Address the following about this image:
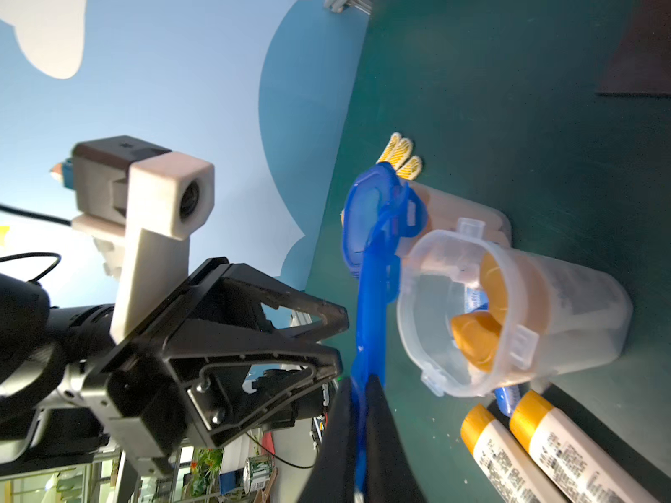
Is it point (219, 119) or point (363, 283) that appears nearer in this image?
point (363, 283)

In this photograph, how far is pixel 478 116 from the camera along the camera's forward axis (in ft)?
1.010

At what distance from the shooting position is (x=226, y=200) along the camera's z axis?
2.234 ft

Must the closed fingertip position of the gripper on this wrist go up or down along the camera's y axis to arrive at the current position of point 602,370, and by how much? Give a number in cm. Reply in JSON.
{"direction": "down", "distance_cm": 3.2}

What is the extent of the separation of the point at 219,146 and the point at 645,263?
69.2 centimetres

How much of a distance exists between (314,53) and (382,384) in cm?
71.2

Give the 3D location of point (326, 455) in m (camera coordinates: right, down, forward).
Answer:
(-0.002, 0.043, 0.067)

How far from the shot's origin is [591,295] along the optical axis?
0.513 ft

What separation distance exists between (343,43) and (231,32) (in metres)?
0.243

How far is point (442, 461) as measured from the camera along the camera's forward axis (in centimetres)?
30.9

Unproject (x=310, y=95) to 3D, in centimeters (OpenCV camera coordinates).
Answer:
(-5.7, -34.6, 65.6)

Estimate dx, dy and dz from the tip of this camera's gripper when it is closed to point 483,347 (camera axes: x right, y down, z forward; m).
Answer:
(0.068, 0.000, 0.044)

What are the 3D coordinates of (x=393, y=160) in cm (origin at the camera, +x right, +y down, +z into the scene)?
(9.6, -13.9, 44.9)

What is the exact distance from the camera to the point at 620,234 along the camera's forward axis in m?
0.186

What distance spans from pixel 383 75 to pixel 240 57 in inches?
12.10

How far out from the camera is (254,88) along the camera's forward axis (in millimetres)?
619

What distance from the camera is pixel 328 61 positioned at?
642 millimetres

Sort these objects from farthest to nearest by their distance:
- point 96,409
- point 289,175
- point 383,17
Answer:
point 289,175 > point 383,17 > point 96,409

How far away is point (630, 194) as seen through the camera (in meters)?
0.183

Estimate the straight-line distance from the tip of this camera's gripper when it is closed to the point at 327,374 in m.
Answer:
0.064

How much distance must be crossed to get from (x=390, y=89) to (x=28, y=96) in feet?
2.109

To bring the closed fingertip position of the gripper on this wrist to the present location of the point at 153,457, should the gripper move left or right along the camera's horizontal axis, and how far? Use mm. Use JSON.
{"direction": "left", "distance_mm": 100}

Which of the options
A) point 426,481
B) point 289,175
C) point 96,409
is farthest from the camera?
point 289,175

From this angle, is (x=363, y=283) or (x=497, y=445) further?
(x=497, y=445)

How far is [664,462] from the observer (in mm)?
162

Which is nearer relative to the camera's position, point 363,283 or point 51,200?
point 363,283

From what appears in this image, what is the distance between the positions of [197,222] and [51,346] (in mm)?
101
